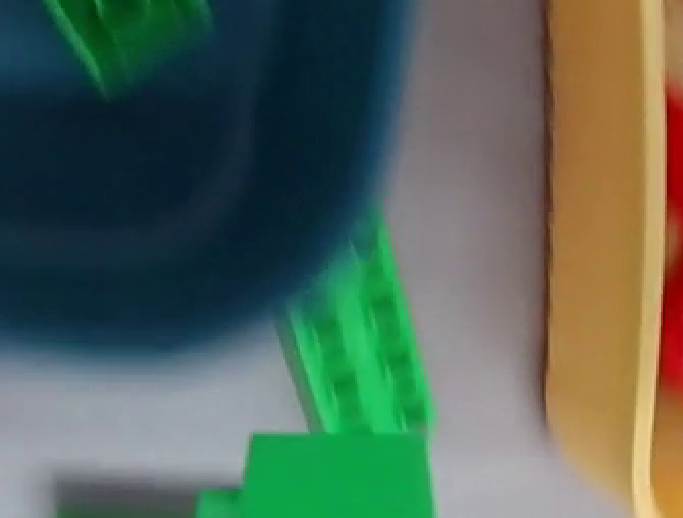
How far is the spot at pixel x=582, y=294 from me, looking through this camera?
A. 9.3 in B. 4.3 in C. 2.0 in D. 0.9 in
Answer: A.
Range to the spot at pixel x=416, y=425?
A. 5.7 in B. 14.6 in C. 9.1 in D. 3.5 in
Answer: C.
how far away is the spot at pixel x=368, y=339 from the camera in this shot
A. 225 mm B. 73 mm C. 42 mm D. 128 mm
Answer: A.
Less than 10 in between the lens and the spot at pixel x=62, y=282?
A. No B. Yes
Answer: B.
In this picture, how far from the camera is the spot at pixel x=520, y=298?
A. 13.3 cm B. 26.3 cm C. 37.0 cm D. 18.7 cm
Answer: B.
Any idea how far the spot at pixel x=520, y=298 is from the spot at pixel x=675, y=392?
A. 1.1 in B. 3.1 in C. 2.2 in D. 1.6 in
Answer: B.
